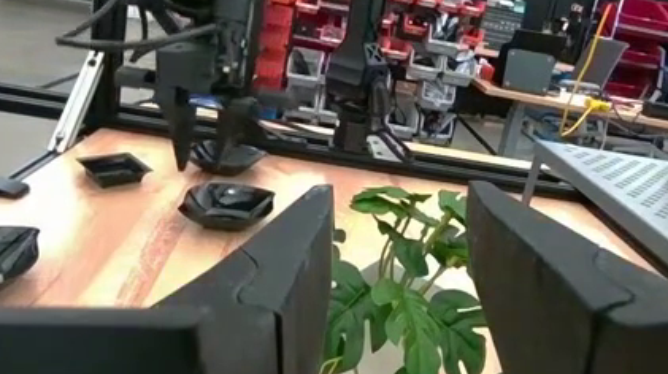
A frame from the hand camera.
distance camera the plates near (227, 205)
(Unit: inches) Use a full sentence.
The range from the camera to the plates near (227, 205) is 20 in.
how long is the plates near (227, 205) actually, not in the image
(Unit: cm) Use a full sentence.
Based on the photo, the length of the plates near (227, 205) is estimated at 9 cm.
